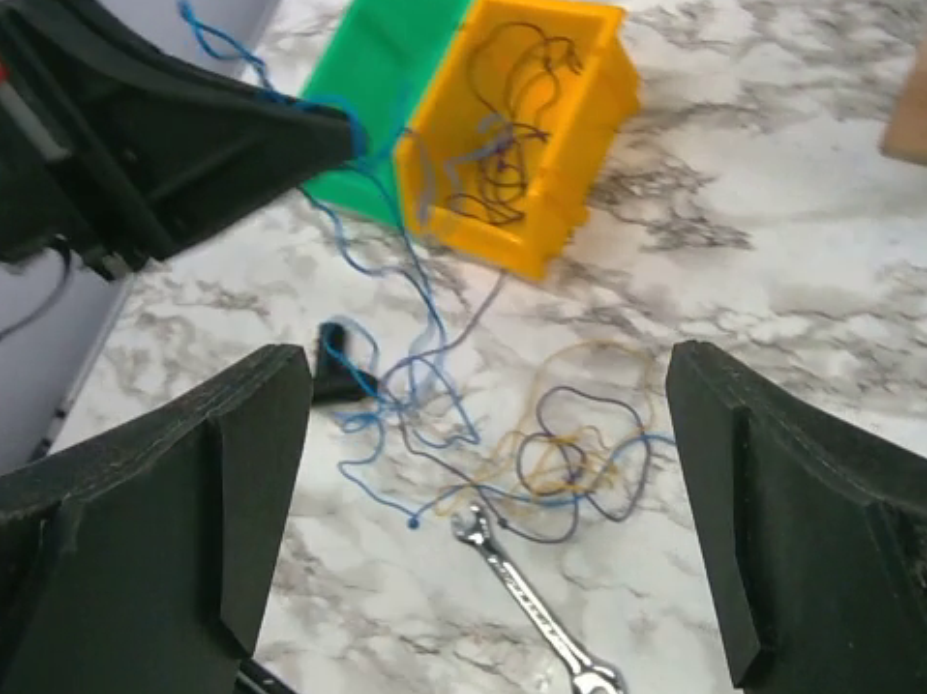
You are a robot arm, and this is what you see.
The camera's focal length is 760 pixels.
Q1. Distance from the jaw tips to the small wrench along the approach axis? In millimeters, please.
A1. 13 mm.

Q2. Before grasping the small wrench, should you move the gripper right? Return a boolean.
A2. True

